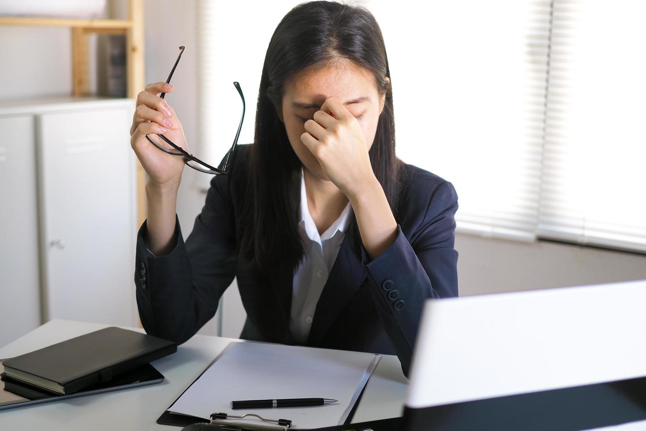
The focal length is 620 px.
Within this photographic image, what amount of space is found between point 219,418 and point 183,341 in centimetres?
35

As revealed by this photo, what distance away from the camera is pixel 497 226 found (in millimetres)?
2355

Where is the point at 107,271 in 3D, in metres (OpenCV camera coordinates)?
(-0.93, 0.24, 2.68)

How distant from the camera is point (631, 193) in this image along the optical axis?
2090 mm

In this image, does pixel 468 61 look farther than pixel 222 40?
No

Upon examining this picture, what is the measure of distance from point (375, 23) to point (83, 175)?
1636mm

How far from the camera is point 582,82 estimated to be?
82.3 inches

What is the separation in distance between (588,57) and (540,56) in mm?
160

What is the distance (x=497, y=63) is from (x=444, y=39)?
22 centimetres

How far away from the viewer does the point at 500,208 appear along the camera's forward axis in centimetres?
234

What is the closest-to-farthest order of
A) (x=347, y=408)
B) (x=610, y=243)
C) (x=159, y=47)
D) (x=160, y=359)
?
(x=347, y=408)
(x=160, y=359)
(x=610, y=243)
(x=159, y=47)

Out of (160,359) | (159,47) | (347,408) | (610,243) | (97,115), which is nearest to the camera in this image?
(347,408)

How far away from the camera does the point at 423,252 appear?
127 centimetres

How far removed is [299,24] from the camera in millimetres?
1228

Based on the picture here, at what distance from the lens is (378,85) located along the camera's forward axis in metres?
1.25

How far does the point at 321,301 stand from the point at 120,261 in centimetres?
168

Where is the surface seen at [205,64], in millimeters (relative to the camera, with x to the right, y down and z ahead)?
(-544, -697, 2873)

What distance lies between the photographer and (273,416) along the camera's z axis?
0.91 metres

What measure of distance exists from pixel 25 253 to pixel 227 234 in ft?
4.23

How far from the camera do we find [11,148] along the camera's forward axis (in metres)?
2.23

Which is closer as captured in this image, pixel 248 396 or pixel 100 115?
pixel 248 396

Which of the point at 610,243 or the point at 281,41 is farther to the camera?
the point at 610,243

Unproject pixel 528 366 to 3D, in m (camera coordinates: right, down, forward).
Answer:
(0.19, 0.14, 0.58)
